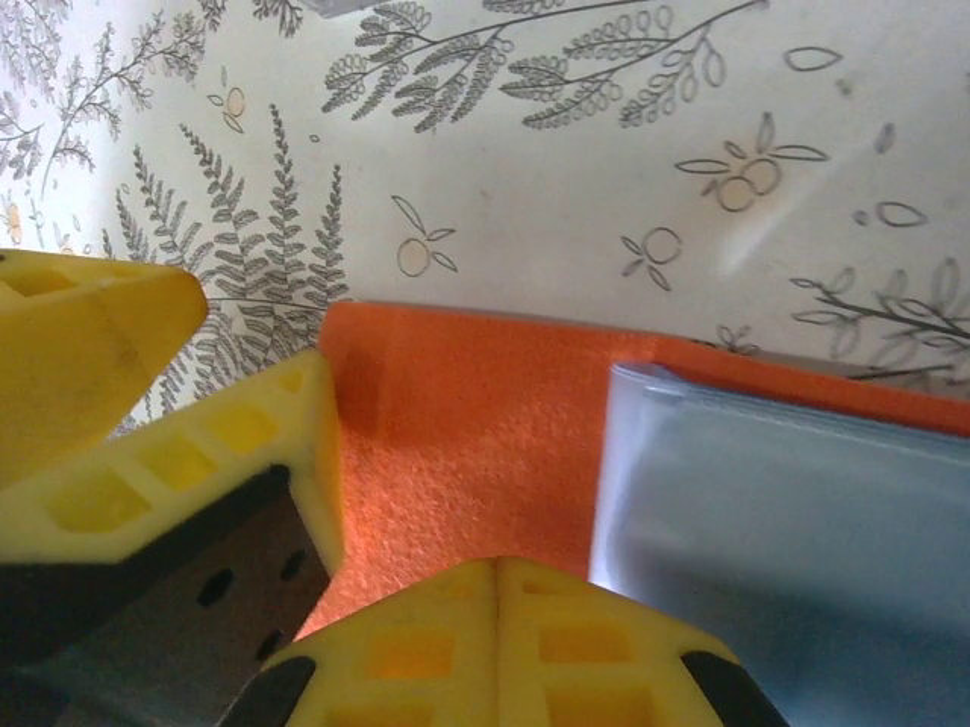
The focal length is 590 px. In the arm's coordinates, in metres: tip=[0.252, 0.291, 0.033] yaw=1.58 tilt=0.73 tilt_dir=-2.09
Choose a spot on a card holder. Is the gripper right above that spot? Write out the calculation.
Card holder: at (455, 439)
Spot straight below the gripper: (545, 557)
Error right in the image ≈ -0.020 m
Error up in the image ≈ 0.019 m
Image right, in the arm's axes = (cos(yaw), sin(yaw)) = (cos(1.58), sin(1.58)) = (-0.009, 1.000)
Image up, in the arm's axes = (-sin(yaw), cos(yaw)) = (-1.000, -0.009)
Move = error right × image right + error up × image up = -0.020 × (-0.009, 1.000) + 0.019 × (-1.000, -0.009) = (-0.019, -0.020) m
Goal = tip + move = (0.252, 0.291) + (-0.019, -0.020) = (0.233, 0.271) m
Distance to move = √((-0.019)² + (-0.020)²) = 0.028 m
Lined up (within 0.02 m)? 0.028 ≥ 0.02, so no
